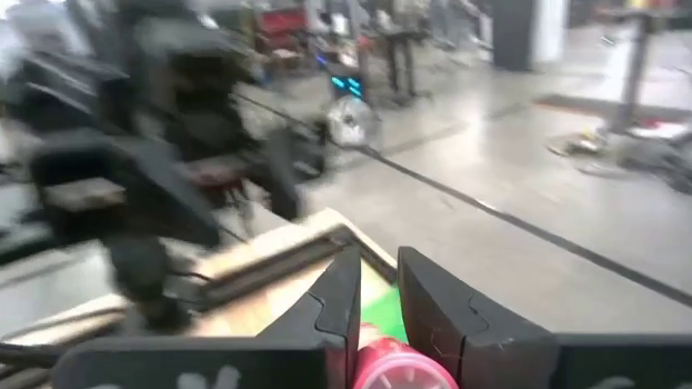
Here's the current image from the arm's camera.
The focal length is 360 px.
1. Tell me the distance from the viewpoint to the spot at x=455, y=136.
3612 millimeters
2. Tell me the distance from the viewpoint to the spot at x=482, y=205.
2411 millimeters
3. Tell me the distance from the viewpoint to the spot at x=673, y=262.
1702 millimeters
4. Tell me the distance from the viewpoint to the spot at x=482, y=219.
2269 millimeters
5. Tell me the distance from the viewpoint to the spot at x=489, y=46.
5482 millimeters
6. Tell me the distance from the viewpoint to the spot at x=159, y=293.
581 millimeters
